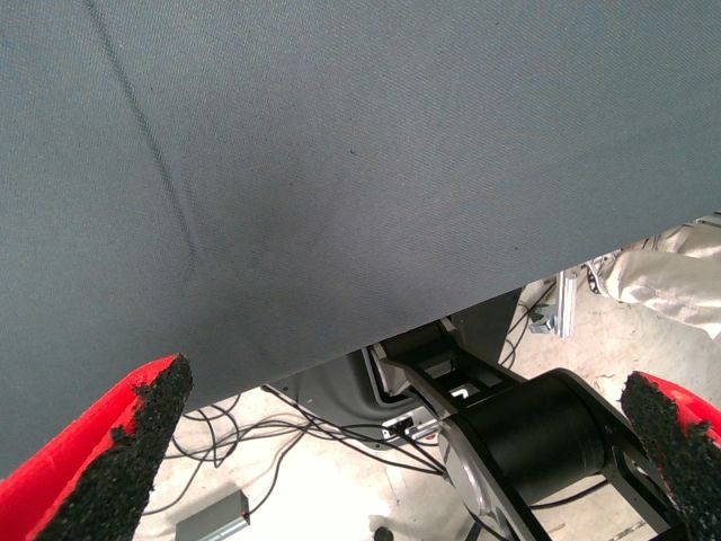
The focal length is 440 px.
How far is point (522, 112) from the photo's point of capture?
7.44 inches

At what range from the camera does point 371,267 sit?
0.632ft

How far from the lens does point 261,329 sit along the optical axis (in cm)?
18.6

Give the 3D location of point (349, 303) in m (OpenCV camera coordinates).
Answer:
(-0.008, 0.013, 0.195)

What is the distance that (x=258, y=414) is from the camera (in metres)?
1.152

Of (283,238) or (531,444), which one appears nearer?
(283,238)

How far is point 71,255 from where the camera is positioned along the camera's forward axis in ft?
0.504

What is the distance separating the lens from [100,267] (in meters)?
0.158

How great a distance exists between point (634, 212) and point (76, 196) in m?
0.253

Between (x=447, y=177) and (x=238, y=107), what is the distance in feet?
0.293

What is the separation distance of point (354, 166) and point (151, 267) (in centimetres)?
8.7

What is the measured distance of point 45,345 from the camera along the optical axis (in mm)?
161

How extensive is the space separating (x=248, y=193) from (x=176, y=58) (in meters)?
0.050

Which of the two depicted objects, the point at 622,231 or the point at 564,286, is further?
the point at 564,286

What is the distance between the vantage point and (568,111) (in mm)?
196

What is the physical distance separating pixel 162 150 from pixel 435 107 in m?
0.104

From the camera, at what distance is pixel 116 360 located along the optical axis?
0.563ft

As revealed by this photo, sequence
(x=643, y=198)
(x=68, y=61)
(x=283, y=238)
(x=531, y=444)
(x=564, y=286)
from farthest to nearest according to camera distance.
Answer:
(x=564, y=286), (x=531, y=444), (x=643, y=198), (x=283, y=238), (x=68, y=61)

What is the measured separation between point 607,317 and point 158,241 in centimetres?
155.2

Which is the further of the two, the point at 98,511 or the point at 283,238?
the point at 283,238

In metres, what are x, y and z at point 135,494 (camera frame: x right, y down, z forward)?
(-0.039, 0.037, 0.073)

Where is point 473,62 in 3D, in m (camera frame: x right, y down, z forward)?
(0.042, -0.085, 0.175)

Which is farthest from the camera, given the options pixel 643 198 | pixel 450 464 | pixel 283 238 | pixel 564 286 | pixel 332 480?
pixel 332 480
